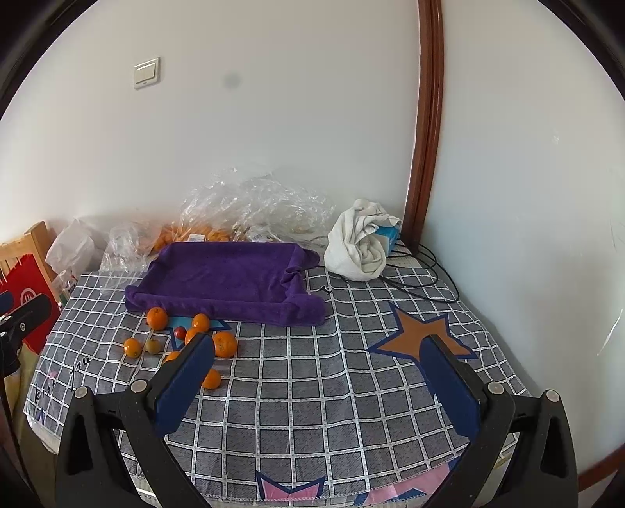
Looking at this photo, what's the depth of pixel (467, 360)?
13.0 in
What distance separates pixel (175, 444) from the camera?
8.0 in
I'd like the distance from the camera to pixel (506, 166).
13.6 in
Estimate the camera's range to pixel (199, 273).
19.5 in
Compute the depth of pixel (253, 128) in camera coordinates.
21.6 in
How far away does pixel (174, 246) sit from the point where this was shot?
21.0 in
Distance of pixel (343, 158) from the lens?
24.7 in
